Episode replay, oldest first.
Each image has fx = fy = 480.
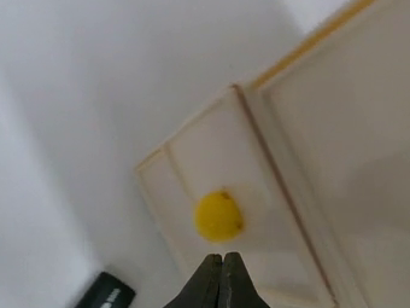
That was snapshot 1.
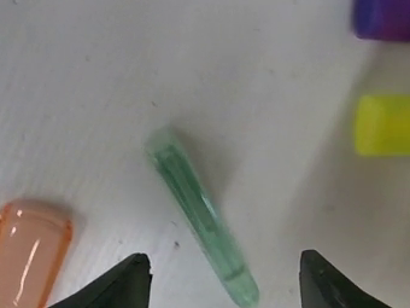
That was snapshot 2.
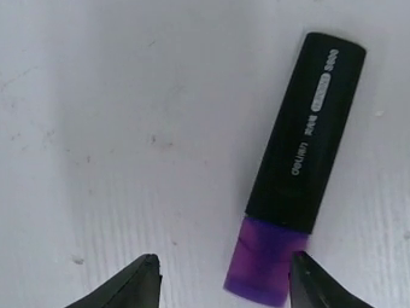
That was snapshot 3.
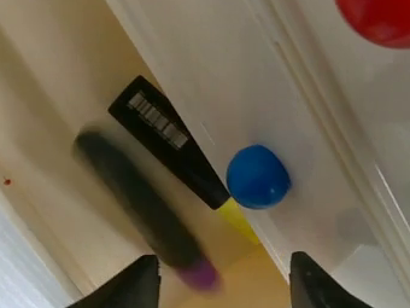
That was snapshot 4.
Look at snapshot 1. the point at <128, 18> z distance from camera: 307mm.
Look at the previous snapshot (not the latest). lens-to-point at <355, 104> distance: 184mm.
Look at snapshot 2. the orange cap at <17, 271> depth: 175mm.
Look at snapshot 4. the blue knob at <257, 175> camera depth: 135mm.
